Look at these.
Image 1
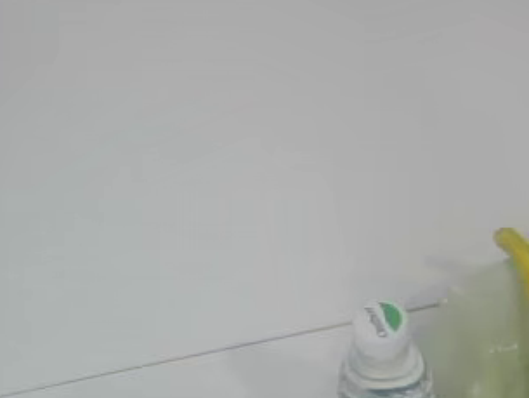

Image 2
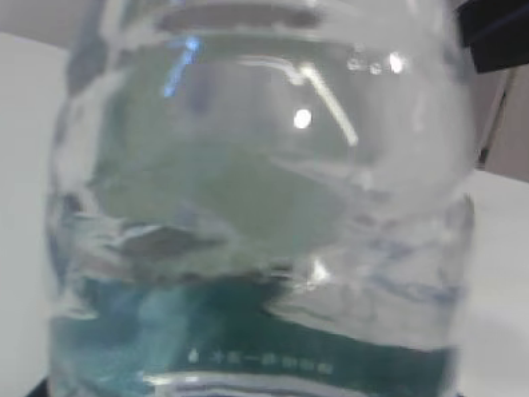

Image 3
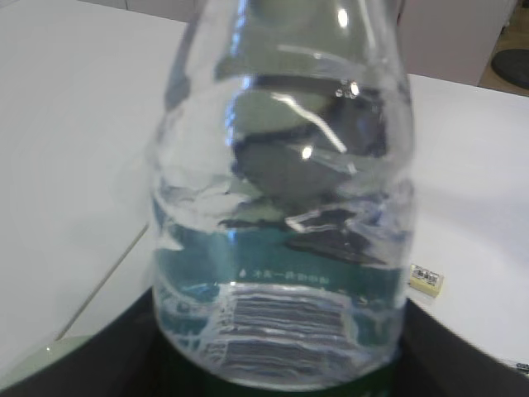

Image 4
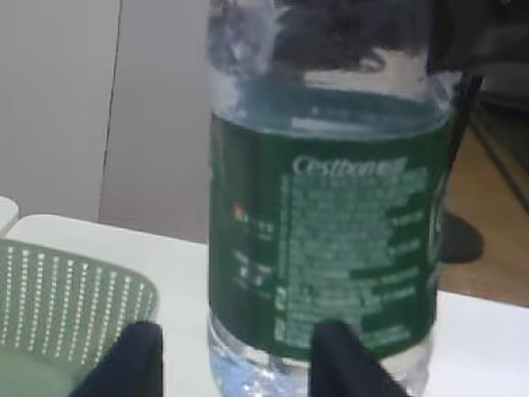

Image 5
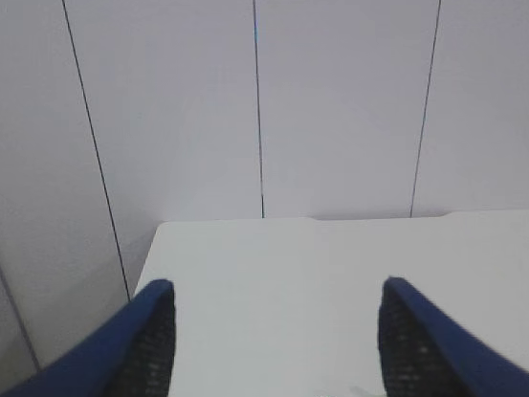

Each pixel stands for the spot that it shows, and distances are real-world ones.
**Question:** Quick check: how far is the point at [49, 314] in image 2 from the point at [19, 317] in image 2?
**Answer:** 0.025 meters

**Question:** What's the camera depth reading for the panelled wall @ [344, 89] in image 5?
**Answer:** 1.126 meters

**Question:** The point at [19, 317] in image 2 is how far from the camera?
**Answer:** 0.534 meters

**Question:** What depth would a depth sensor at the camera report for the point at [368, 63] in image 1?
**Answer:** 0.913 meters

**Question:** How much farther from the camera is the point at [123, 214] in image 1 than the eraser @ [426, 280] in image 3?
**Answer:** 0.413 meters

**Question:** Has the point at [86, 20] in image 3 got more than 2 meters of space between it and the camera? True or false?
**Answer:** false

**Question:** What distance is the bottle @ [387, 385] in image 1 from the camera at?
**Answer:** 0.500 meters

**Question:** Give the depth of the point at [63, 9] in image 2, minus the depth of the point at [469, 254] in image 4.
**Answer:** -1.389 meters

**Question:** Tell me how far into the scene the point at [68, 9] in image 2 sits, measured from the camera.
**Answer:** 1.207 meters

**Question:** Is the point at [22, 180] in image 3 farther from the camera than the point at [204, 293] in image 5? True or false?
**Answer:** false

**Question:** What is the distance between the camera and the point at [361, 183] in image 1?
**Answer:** 0.797 meters

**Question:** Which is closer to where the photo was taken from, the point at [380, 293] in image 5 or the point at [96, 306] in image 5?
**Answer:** the point at [380, 293] in image 5

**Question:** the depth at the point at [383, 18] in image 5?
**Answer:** 1.049 meters

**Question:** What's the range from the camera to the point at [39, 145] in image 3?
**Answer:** 0.554 meters

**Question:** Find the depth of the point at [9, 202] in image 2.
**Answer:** 0.672 meters

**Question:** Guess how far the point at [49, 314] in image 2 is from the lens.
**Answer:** 0.540 meters

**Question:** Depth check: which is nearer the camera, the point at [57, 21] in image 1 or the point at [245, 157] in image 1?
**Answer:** the point at [245, 157] in image 1

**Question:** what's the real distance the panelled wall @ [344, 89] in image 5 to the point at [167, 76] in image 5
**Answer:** 0.419 meters

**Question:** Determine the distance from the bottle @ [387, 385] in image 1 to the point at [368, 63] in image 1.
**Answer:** 0.485 meters

